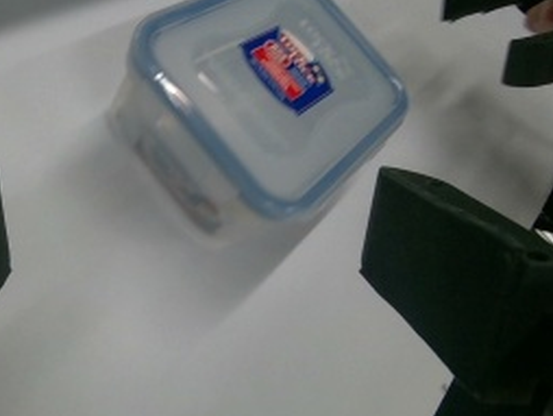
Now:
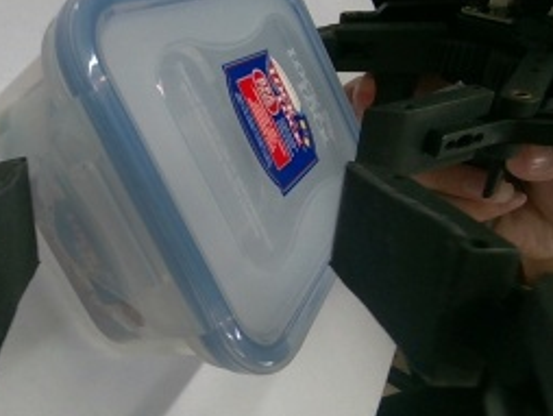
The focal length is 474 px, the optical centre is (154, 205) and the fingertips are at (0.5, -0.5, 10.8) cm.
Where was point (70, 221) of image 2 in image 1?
[162, 156]
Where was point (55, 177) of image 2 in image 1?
[148, 132]
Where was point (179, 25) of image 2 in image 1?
[206, 27]
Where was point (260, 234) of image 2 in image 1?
[278, 140]
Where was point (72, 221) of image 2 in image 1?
[164, 156]
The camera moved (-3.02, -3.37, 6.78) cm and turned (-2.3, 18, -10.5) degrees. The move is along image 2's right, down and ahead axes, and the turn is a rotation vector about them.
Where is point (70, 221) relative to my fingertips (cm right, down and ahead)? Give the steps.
Same point in image 1: (162, 156)
Lens distortion: small
Corrected for the turn = (162, 156) rotated by (2.3, -18, 10.5) degrees = (21, 122)
Shift in y = 122 - 221 = -99 px
Pixels from centre = 122 - 205 = -83 px
Depth = (focal length × move down - pixels from centre × move ahead) / shift = (474 × (-3.37) - (-83) × 6.78) / (-99) = (-1597.38 - (-562.74)) / (-99) = -1034.64 / (-99) = 10.5 cm
Right of the camera = (x - centre x) × depth / focal length = (70 - 154) × 10.5 / 474 = -1.9 cm
Down from the camera = (y - centre y) × depth / focal length = (221 - 205) × 10.5 / 474 = 0.4 cm
From the fingertips = (right, down, depth) - fingertips = (-1.9, 0.4, 10.5) - (0.5, -0.5, 10.8) = (-2.4, 0.9, -0.3) cm
Between the fingers? maybe
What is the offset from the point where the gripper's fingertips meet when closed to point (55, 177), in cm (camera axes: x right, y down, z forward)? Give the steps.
Same point in image 1: (148, 132)
Lens distortion: small
Corrected for the turn = (148, 132) rotated by (2.3, -18, 10.5) degrees = (10, 94)
Shift in y = 94 - 177 = -83 px
Pixels from centre = 94 - 205 = -111 px
Depth = (focal length × move down - pixels from centre × move ahead) / shift = (474 × (-3.37) - (-111) × 6.78) / (-83) = (-1597.38 - (-752.58)) / (-83) = -844.8 / (-83) = 10.2 cm
Right of the camera = (x - centre x) × depth / focal length = (55 - 154) × 10.2 / 474 = -2.1 cm
Down from the camera = (y - centre y) × depth / focal length = (177 - 205) × 10.2 / 474 = -0.6 cm
From the fingertips = (right, down, depth) - fingertips = (-2.1, -0.6, 10.2) - (0.5, -0.5, 10.8) = (-2.6, -0.1, -0.6) cm
Between the fingers? maybe
